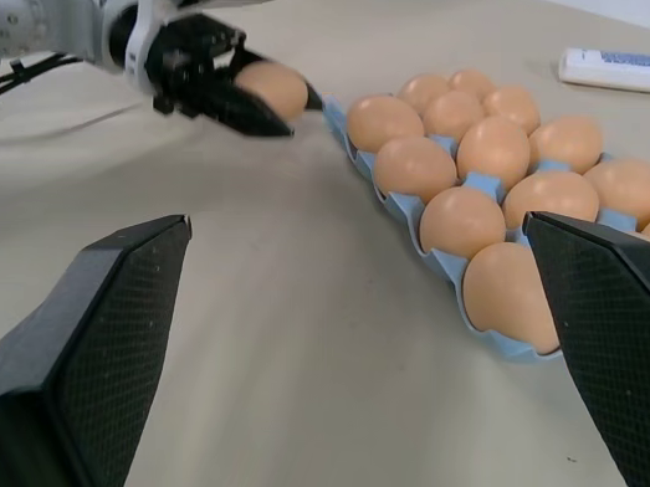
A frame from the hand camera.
Query: What does the egg near (411, 165) measure across (cm)?
Result: 4.6cm.
Query: The egg near (411, 165) is how far from the camera (cm)?
Result: 27.2cm.
